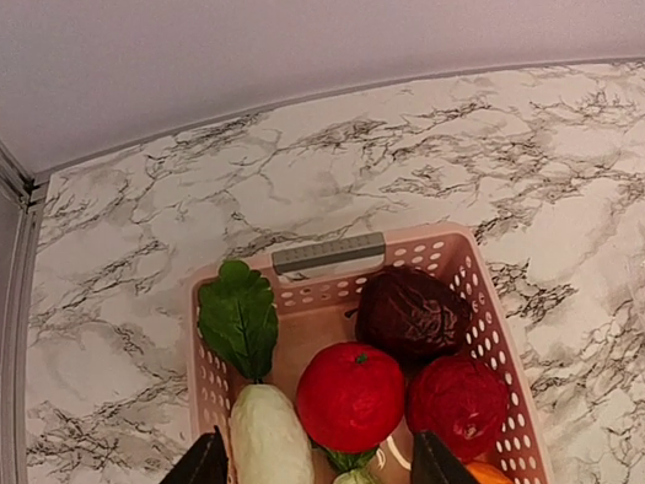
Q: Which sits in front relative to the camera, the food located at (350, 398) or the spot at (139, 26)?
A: food located at (350, 398)
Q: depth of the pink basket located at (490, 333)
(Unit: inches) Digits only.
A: 11
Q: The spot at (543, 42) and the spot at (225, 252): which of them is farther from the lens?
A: spot at (543, 42)
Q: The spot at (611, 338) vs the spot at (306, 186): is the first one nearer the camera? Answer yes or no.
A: yes
